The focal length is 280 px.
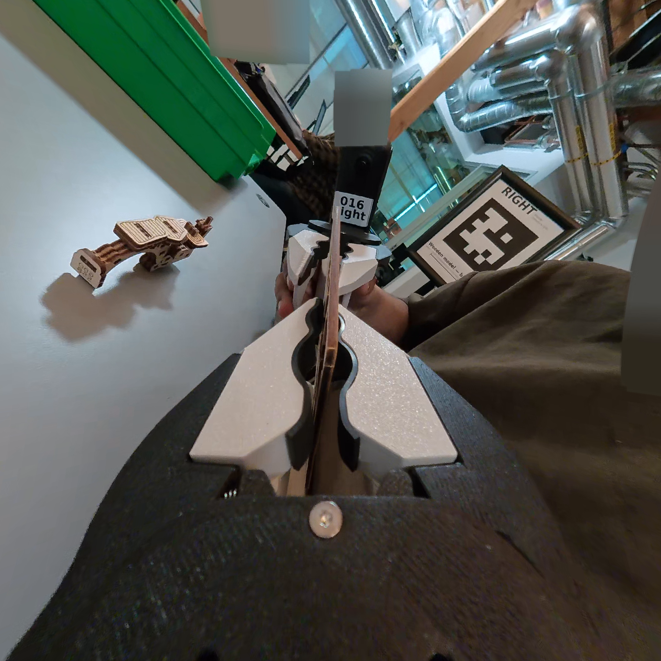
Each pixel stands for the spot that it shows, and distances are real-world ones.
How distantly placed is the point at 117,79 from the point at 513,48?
3014 millimetres

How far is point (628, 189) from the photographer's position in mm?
2444

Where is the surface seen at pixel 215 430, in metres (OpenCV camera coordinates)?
(-0.029, 0.025, 0.070)

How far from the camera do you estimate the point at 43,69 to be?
23.4cm

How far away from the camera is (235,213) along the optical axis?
38.8cm

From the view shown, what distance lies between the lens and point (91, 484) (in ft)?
0.330

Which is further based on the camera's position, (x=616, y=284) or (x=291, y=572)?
(x=616, y=284)

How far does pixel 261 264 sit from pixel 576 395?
0.345 metres

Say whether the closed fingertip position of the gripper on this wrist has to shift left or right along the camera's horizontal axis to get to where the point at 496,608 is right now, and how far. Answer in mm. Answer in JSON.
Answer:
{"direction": "right", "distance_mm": 24}

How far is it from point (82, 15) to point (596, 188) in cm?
327.6

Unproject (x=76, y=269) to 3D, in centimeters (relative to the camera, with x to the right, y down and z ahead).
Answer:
(-13.0, -3.2, 14.2)

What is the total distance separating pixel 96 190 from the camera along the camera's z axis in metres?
0.196

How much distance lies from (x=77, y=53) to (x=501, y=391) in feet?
1.860

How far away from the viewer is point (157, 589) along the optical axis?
4.2 cm

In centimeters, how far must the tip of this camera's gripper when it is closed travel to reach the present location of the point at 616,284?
33.1

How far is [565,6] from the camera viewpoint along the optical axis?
1.804m

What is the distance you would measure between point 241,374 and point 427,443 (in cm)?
5.7

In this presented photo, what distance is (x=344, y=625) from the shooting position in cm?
3.9

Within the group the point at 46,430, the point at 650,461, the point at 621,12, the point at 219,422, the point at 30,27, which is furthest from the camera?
the point at 621,12

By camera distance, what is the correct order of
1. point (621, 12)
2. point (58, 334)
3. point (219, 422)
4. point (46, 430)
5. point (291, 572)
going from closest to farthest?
point (291, 572) < point (219, 422) < point (46, 430) < point (58, 334) < point (621, 12)

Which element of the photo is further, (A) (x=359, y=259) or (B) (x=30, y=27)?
(B) (x=30, y=27)

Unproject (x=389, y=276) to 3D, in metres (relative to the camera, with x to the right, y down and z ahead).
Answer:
(1.001, -0.919, 4.730)

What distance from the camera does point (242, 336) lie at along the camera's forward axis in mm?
228

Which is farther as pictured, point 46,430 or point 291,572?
point 46,430

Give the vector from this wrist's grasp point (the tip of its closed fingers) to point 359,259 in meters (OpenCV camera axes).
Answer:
(0.020, -0.036, 0.043)

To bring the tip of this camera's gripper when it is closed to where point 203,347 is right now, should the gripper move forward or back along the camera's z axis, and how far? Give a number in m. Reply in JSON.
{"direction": "forward", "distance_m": 0.033}

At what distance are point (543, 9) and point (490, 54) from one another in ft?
1.494
